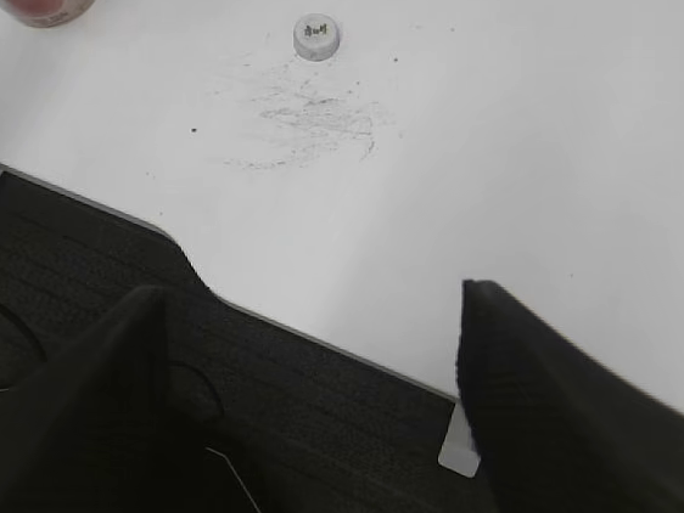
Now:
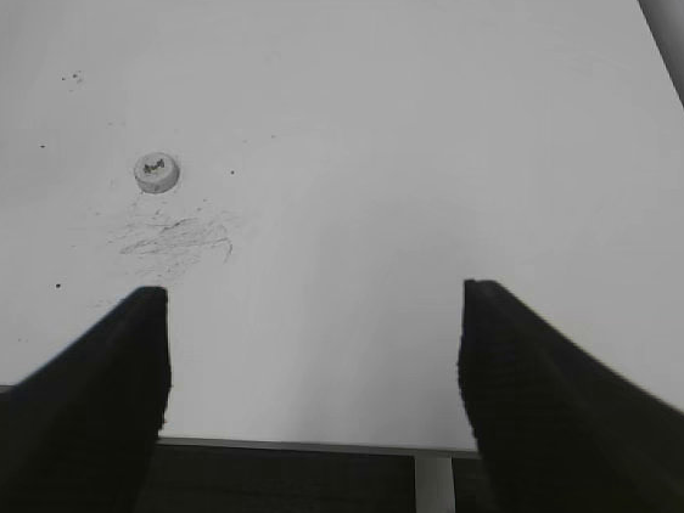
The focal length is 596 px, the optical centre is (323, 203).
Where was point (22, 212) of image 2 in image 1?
[174, 41]
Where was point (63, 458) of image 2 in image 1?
on the gripper
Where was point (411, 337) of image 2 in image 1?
[537, 304]
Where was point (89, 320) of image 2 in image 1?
[215, 176]
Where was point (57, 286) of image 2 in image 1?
[192, 131]
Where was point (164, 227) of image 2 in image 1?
[310, 101]
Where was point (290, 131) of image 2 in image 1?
[472, 30]
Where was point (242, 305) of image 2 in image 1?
[368, 211]
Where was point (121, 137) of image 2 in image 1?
out of view
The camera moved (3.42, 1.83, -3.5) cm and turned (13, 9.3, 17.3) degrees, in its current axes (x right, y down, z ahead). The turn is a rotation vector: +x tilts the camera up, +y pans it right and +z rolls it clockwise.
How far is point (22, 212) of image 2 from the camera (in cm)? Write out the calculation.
Same point in image 1: (174, 41)
Lens distortion: small
Corrected for the turn = (174, 41) rotated by (-13, -9.3, -17.3) degrees = (49, 241)
Shift in y = 241 - 212 = 29 px
Pixels from centre = 241 - 203 = 38 px
Depth = (focal length * move down - pixels from centre * move ahead) / shift = (596 * 1.83 - 38 * (-3.5)) / 29 = (1090.68 - (-133)) / 29 = 1223.68 / 29 = 42.2 cm
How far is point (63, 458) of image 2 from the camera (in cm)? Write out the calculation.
Same point in image 1: it moves with the camera, so can't triangulate
Depth by eye: about 7.3 cm
